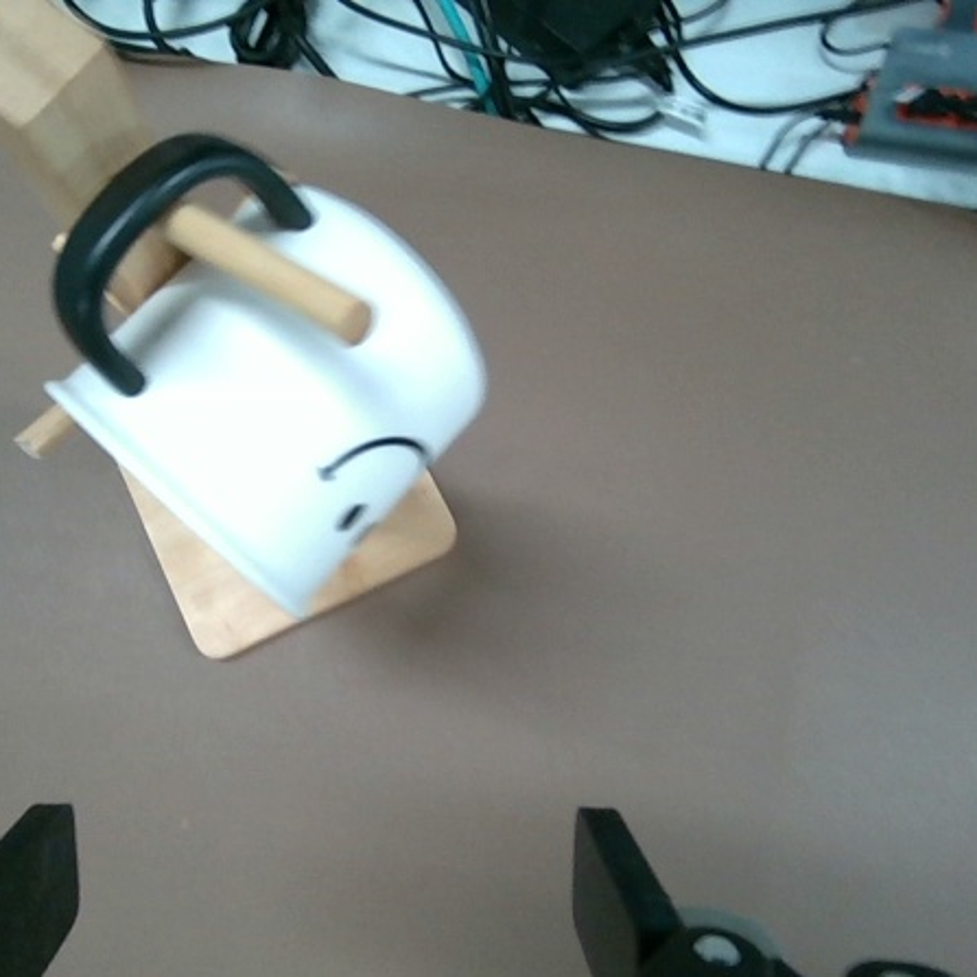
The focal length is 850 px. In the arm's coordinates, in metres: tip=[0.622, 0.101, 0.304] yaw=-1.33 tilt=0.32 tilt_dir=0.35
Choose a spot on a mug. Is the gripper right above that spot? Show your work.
Mug: at (280, 438)
Spot straight below the gripper: (383, 776)
Offset right in the image: about -0.013 m
Offset up in the image: about 0.092 m
Image right, in the arm's axes = (cos(yaw), sin(yaw)) = (cos(-1.33), sin(-1.33)) = (0.238, -0.971)
Image up, in the arm's axes = (-sin(yaw), cos(yaw)) = (0.971, 0.238)
Move = offset right * image right + offset up * image up = -0.013 * (0.238, -0.971) + 0.092 * (0.971, 0.238) = (0.086, 0.035) m
Goal = tip + move = (0.622, 0.101) + (0.086, 0.035) = (0.708, 0.136) m
Length of the move = sqrt(0.086^2 + 0.035^2) = 0.093 m
Lined up (within 0.02 m)? 0.093 >= 0.02, so no
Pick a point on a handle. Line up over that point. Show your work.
Handle: at (160, 175)
Spot straight below the gripper: (383, 776)
Offset right in the image: about -0.033 m
Offset up in the image: about 0.136 m
Image right, in the arm's axes = (cos(yaw), sin(yaw)) = (cos(-1.33), sin(-1.33)) = (0.238, -0.971)
Image up, in the arm's axes = (-sin(yaw), cos(yaw)) = (0.971, 0.238)
Move = offset right * image right + offset up * image up = -0.033 * (0.238, -0.971) + 0.136 * (0.971, 0.238) = (0.124, 0.064) m
Goal = tip + move = (0.622, 0.101) + (0.124, 0.064) = (0.746, 0.165) m
Length of the move = sqrt(0.124^2 + 0.064^2) = 0.140 m
Already lined up (within 0.02 m)? 0.140 >= 0.02, so no
